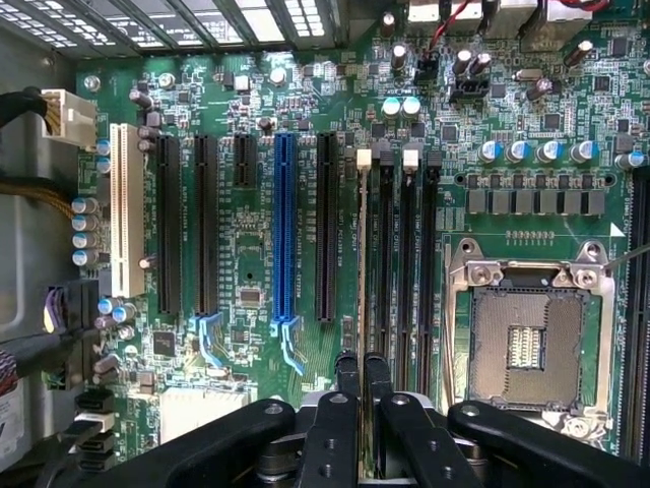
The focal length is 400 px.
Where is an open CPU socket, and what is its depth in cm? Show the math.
Position in the image: (527, 341)
Opposite edges: (443, 336), (610, 341)
Size in pixels = √((610 − 443)² + (341 − 336)²) = 167 px
True size ≈ 7.7 cm
Distance from the camera = focal length × true size / size in pixels = 400 × 7.7 / 167 = 18.4 cm
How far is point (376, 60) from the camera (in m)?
0.191
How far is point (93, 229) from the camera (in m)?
0.212
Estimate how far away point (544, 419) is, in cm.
18.8
